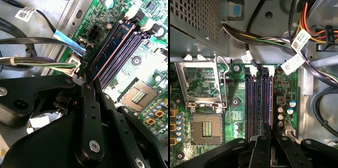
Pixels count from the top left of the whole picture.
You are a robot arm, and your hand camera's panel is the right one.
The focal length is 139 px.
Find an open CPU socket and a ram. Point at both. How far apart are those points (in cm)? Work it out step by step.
Open CPU socket: at (205, 129), depth: about 18.3 cm
Ram: at (272, 105), depth: about 16.6 cm
Offset across the image: about 9.3 cm
Depth offset = 18.3 - 16.6 = 1.7 cm
Total distance = sqrt(offset across the image^2 + depth offset^2) = sqrt(9.3^2 + 1.7^2) = 9.5 cm
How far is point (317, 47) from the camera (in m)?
0.18
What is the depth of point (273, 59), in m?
0.18
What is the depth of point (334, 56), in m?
0.12
